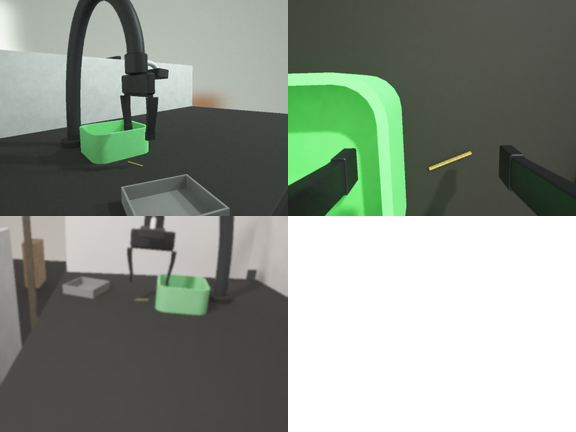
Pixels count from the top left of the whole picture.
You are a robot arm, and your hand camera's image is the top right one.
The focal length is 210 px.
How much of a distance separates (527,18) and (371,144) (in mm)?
201

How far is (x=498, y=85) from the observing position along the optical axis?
0.706ft

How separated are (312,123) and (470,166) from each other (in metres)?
0.170

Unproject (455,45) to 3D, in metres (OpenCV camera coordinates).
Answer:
(0.024, -0.063, 0.209)

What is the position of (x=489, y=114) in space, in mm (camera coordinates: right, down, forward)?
(60, 7, 219)

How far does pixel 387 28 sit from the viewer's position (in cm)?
20.5

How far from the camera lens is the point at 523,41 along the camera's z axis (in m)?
0.210

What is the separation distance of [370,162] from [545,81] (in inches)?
7.87

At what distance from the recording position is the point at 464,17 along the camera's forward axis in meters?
0.206

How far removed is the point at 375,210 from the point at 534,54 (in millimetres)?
234

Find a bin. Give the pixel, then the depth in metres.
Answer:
[349,126], 0.214 metres

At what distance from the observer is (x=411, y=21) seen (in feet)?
0.672

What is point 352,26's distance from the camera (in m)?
0.204

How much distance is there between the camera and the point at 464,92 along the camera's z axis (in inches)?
8.48

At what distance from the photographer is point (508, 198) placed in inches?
9.15
